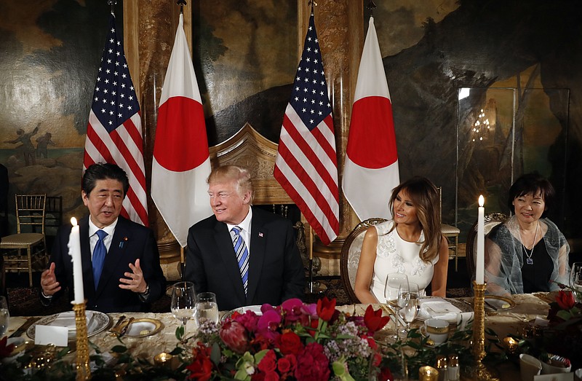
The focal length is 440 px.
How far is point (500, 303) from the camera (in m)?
2.283
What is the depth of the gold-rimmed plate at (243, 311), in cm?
206.1
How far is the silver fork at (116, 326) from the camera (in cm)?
197.7
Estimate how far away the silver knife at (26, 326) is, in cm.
199.2
